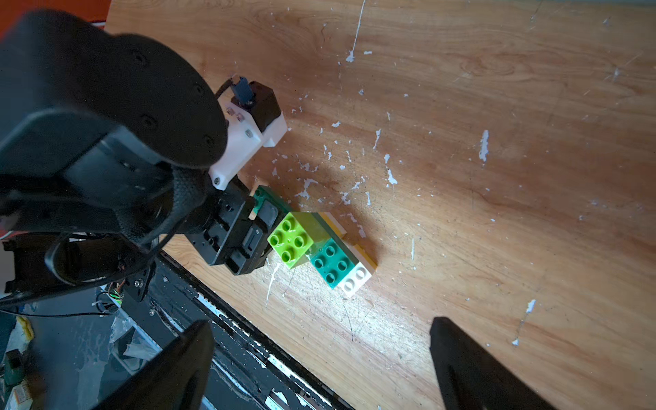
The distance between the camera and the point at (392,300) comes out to 24 centimetres.
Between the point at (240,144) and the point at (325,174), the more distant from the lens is the point at (325,174).
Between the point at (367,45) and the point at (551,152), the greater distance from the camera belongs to the point at (367,45).
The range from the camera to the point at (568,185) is 20 centimetres.
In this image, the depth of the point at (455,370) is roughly 8 centimetres.
